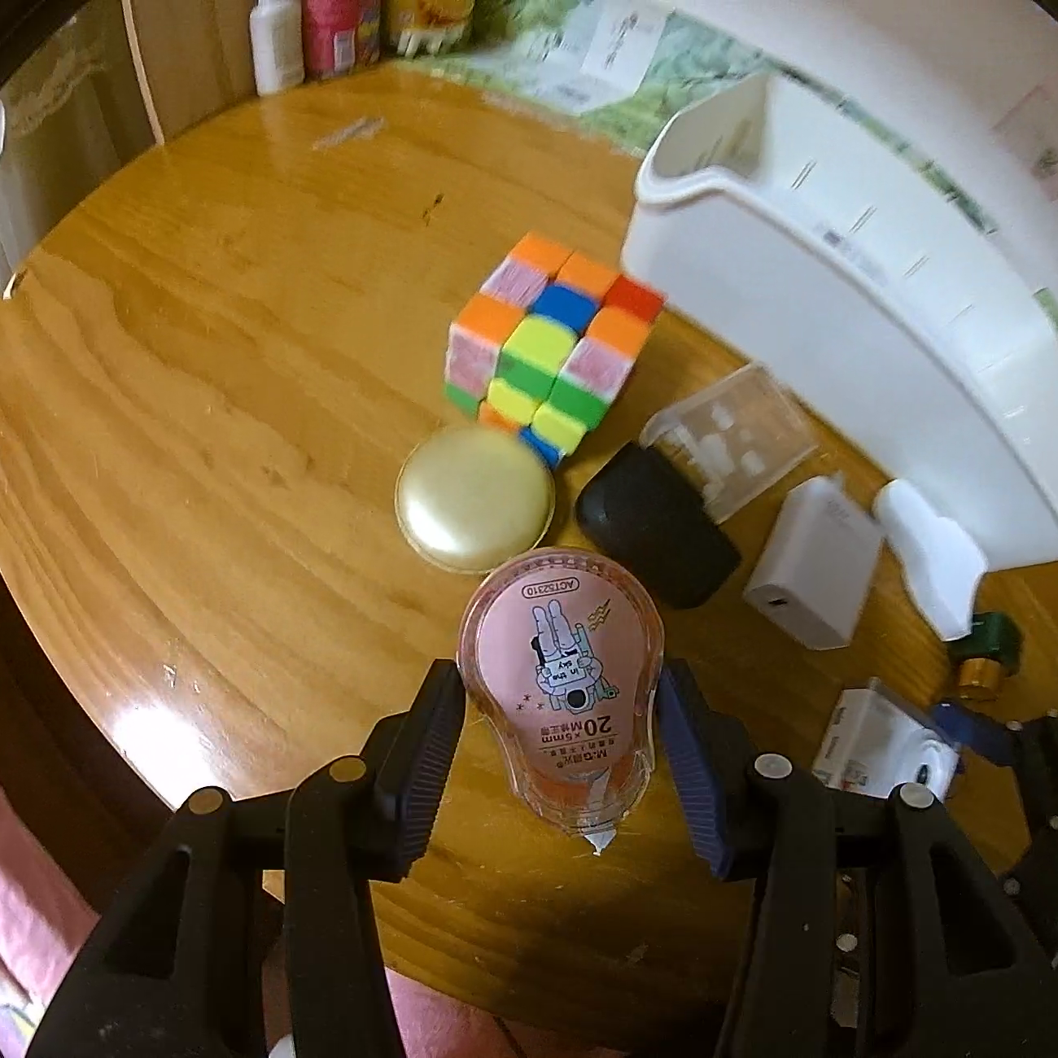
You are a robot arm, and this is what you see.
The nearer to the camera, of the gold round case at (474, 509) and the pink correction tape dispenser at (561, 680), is the pink correction tape dispenser.
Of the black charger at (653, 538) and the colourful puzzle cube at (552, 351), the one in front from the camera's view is the colourful puzzle cube.
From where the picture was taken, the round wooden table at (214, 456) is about 6 inches away.
